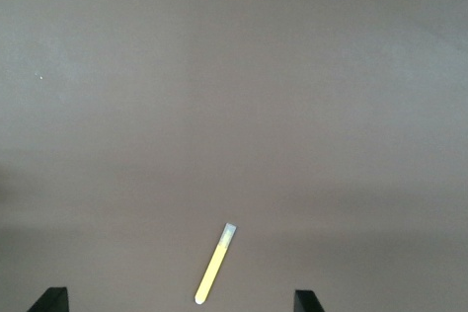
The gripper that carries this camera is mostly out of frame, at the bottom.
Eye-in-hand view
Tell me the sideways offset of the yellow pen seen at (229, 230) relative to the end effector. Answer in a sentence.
Laterally, the yellow pen lies away from the gripper tips by 4.2 cm right.
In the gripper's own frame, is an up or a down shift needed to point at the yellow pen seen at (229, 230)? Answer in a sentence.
In the gripper's frame, pointing straight at the yellow pen seen at (229, 230) requires the gripper to move down.
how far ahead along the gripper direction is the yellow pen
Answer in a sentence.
Only counting the approach direction, the yellow pen is forward of the fingertip plane by 39.7 cm.
